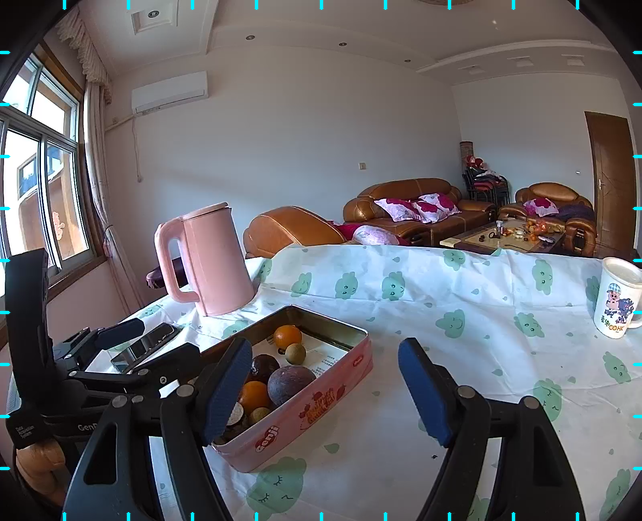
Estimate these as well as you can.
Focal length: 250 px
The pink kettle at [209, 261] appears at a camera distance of 0.45 m.
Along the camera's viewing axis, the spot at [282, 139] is 2.35 m out.
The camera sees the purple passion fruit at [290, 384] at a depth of 0.21 m.
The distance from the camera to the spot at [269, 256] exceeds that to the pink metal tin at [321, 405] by 1.42 m.
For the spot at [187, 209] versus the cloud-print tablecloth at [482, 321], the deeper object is the spot at [187, 209].
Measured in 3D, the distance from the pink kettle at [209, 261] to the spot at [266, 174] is 2.22 m.
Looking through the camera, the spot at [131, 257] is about 1.89 m away.
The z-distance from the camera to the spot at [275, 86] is 2.12 m.
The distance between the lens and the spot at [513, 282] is 0.33 m.
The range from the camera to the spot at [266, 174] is 2.38 m.
